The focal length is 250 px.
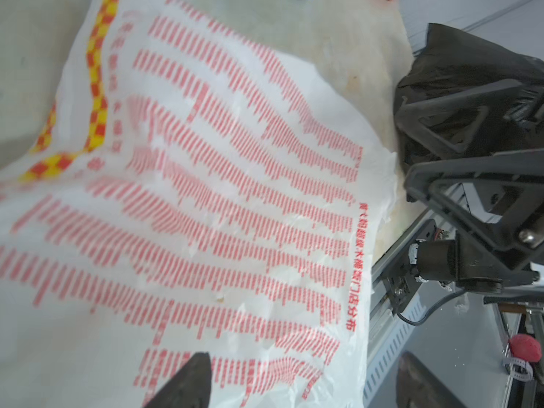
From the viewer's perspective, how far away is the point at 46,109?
0.182 meters

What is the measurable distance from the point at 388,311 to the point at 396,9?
563 mm

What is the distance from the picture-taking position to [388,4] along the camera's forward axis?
0.492 meters

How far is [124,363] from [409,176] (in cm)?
17.4

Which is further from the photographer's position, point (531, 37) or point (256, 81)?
point (531, 37)

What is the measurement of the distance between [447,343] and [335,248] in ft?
1.390

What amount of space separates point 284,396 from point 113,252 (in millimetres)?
134

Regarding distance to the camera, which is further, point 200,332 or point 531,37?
point 531,37

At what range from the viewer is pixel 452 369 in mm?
432

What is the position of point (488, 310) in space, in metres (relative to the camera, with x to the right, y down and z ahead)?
(0.546, 0.252, 0.561)

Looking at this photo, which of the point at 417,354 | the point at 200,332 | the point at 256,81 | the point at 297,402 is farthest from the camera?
the point at 417,354

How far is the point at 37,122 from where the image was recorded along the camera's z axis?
17.8 centimetres

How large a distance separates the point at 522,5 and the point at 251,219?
60.6 centimetres

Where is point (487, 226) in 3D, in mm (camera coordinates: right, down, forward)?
(125, 12, 131)

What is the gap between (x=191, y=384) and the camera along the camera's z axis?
7.6 centimetres

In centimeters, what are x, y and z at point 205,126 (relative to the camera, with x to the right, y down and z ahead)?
(-4.6, -5.0, 18.0)

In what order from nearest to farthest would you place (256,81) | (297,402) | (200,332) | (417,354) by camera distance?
(200,332) → (297,402) → (256,81) → (417,354)

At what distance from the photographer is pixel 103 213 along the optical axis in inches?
5.87

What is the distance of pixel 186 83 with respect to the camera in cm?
16.7

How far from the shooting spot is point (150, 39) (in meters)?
0.160

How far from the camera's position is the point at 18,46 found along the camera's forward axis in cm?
18.0

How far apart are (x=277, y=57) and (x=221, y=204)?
4.52 inches

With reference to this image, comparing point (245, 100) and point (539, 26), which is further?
point (539, 26)
